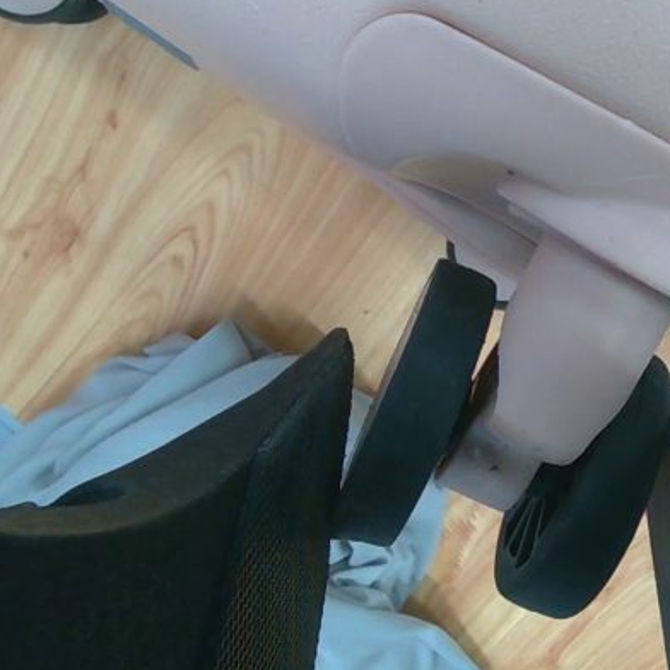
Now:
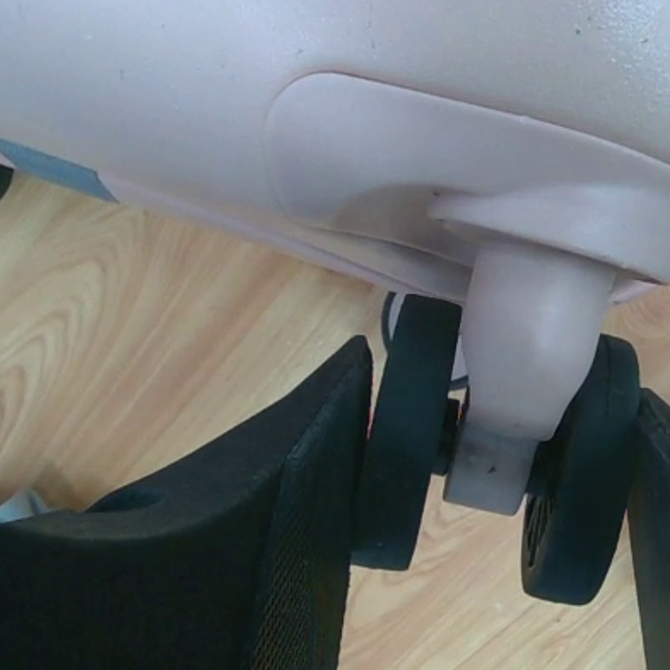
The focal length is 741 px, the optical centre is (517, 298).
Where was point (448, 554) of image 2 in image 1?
hidden
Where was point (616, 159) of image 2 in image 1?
moved
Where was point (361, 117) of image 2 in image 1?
moved
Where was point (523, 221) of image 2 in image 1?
moved
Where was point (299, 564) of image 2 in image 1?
on the gripper
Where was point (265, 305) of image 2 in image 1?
hidden
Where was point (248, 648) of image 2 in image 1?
on the gripper
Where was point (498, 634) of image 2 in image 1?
out of view
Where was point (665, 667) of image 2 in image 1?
on the gripper
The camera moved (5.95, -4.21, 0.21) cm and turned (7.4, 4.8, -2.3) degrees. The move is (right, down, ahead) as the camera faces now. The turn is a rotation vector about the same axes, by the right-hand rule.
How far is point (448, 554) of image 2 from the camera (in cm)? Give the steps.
Same point in image 1: hidden, so can't triangulate
Depth ≈ 35.9 cm
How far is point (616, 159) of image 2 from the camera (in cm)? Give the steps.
Same point in image 1: it moved, so can't triangulate
Depth ≈ 10.9 cm
